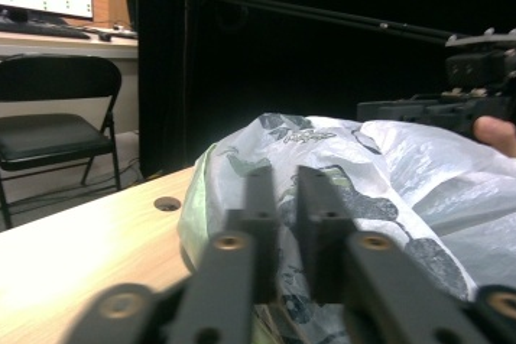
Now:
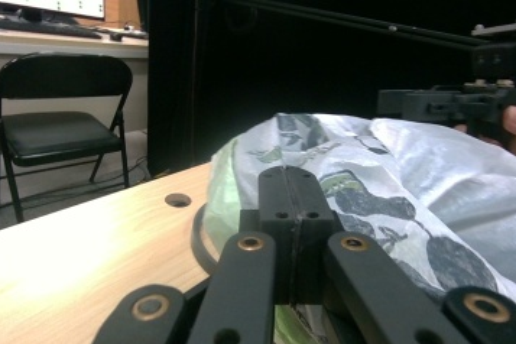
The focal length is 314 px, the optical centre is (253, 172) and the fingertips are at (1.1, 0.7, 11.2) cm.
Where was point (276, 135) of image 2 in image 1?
[262, 134]
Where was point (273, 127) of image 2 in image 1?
[259, 127]
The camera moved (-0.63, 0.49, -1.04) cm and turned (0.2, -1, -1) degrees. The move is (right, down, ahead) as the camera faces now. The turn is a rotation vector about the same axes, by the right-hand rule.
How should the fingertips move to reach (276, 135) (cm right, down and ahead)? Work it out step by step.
Match in image 1: (262, 134)
Lens distortion: small
Corrected for the turn = (262, 134) rotated by (-0.2, 1, 1) degrees = (268, 135)
Shift in x = 268 − 276 = -8 px, too small to triangulate
Depth ≈ 17.8 cm
Right of the camera = (x − centre x) × depth / focal length = (276 − 253) × 17.8 / 314 = 1.3 cm
Down from the camera = (y − centre y) × depth / focal length = (135 − 172) × 17.8 / 314 = -2.1 cm
Offset = (right, down, depth) − fingertips = (1.3, -2.1, 17.8) − (1.1, 0.7, 11.2) = (0.2, -2.8, 6.6) cm
Between the fingers? no
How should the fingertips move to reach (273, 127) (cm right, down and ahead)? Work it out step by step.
Match in image 1: (259, 127)
Lens distortion: small
Corrected for the turn = (259, 127) rotated by (-0.2, 1, 1) degrees = (265, 128)
Shift in x = 265 − 273 = -8 px, too small to triangulate
Depth ≈ 18.5 cm
Right of the camera = (x − centre x) × depth / focal length = (273 − 253) × 18.5 / 314 = 1.2 cm
Down from the camera = (y − centre y) × depth / focal length = (127 − 172) × 18.5 / 314 = -2.7 cm
Offset = (right, down, depth) − fingertips = (1.2, -2.7, 18.5) − (1.1, 0.7, 11.2) = (0.1, -3.4, 7.3) cm
Between the fingers? no
